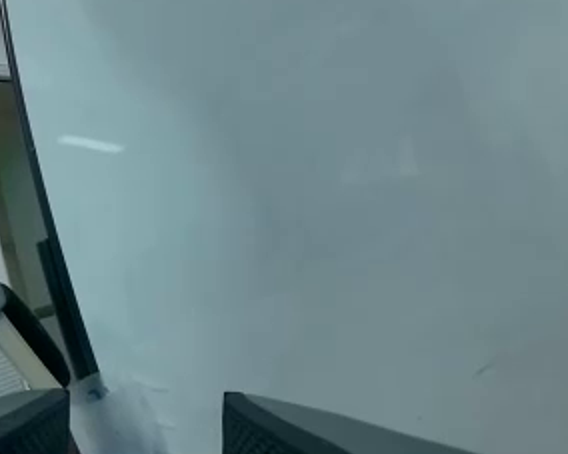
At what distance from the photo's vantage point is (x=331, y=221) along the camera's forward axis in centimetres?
18.5

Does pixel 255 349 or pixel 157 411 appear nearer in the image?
pixel 255 349

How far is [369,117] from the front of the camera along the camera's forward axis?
0.17 m

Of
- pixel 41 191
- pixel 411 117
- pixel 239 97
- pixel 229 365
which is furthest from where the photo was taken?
pixel 41 191

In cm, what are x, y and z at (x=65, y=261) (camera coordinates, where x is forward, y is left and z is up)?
(27.3, 23.8, -3.6)

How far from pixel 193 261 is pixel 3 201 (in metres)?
1.45

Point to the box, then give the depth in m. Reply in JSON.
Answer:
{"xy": [111, 429], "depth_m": 0.202}

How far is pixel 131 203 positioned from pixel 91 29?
182 mm

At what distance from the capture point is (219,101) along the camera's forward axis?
197 millimetres

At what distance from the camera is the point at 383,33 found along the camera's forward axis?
164 millimetres

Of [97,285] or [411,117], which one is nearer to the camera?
[411,117]

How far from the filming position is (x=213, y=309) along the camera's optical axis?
0.22 meters

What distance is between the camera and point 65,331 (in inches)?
10.74

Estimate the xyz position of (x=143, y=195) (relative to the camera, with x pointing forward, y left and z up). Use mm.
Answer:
(226, 110, 28)

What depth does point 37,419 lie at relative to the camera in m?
0.05

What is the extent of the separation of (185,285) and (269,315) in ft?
0.23

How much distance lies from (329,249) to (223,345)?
0.346ft

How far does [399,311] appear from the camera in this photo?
17.8cm
